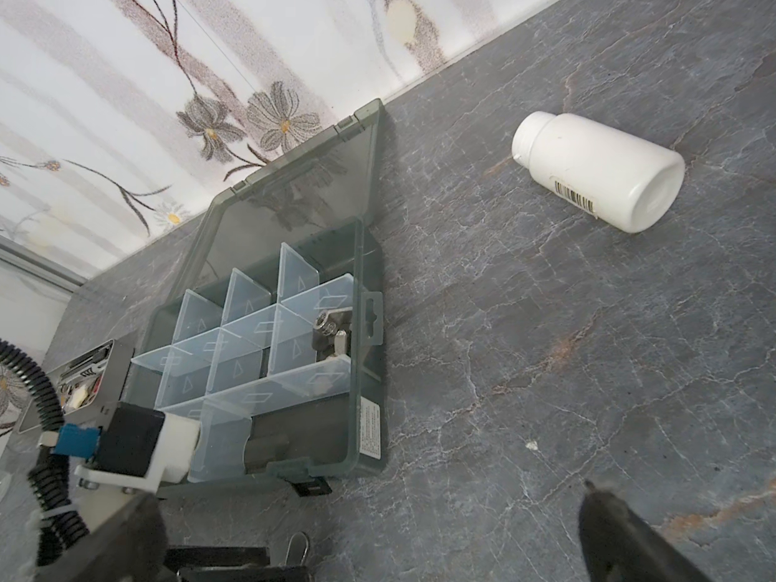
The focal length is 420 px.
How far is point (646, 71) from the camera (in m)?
0.33
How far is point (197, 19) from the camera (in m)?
0.50
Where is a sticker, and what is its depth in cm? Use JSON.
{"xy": [369, 411], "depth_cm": 29.7}
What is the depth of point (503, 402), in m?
0.27
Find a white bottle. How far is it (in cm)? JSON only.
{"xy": [606, 170], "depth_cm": 25.7}
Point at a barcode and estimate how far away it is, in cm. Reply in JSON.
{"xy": [565, 190], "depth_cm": 28.6}
